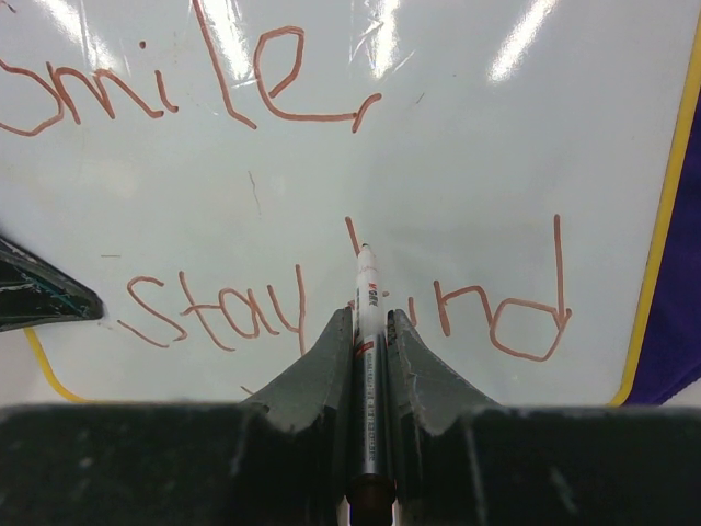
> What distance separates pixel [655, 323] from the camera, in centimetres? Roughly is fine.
29 centimetres
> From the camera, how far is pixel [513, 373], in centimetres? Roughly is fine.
26 centimetres
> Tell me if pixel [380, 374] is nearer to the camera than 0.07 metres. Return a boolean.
False
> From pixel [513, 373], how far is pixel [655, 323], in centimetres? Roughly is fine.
11 centimetres
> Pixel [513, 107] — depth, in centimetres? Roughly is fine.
20 centimetres
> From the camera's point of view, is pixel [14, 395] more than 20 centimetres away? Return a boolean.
True
